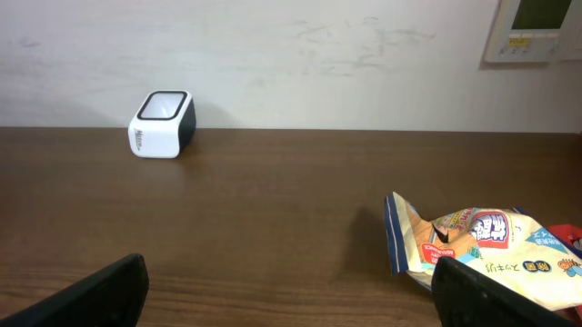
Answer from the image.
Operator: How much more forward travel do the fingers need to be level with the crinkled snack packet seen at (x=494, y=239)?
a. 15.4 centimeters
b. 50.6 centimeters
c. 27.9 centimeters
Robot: a.
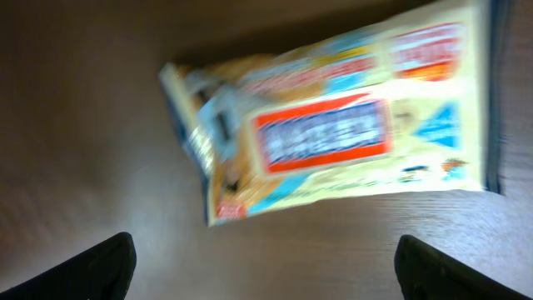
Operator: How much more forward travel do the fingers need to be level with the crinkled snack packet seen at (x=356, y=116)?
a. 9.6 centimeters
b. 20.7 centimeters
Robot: a.
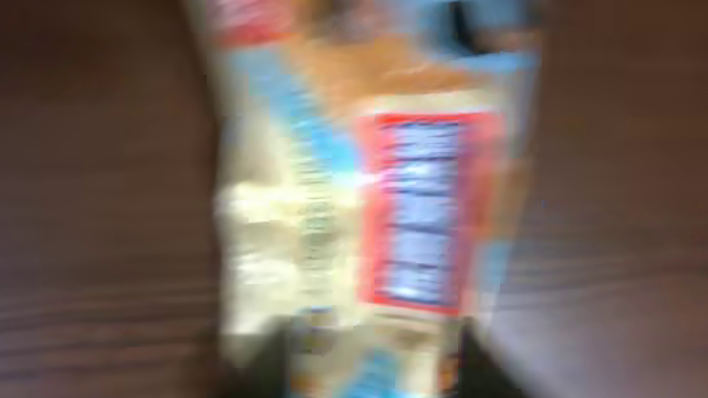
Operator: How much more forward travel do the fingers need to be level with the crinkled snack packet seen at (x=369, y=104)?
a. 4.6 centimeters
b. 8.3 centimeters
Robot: b.
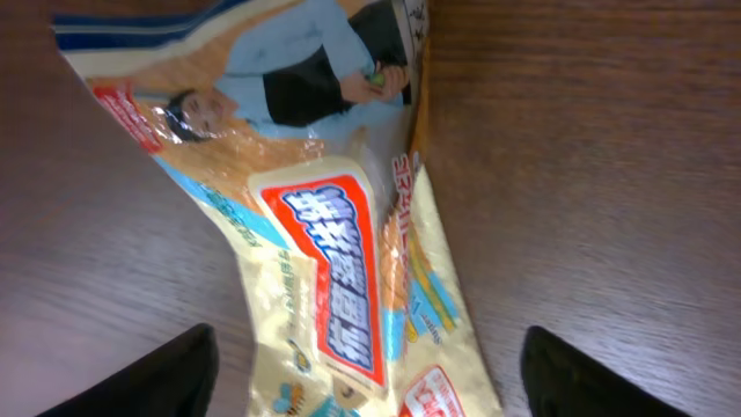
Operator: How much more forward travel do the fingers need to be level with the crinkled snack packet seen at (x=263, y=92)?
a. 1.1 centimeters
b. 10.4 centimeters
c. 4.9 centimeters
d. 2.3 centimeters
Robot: c.
